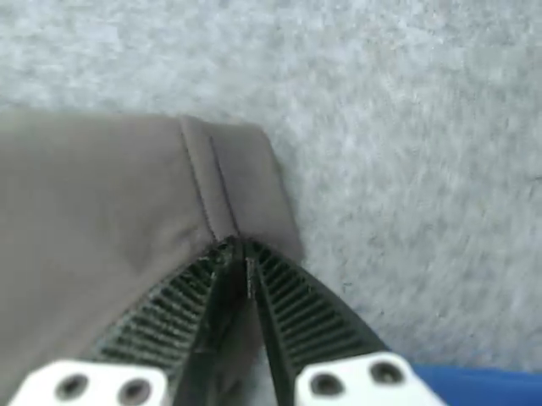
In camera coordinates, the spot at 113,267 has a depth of 12.4 centimetres.
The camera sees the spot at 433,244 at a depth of 13.3 centimetres.
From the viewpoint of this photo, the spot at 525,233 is 13.5 centimetres away.
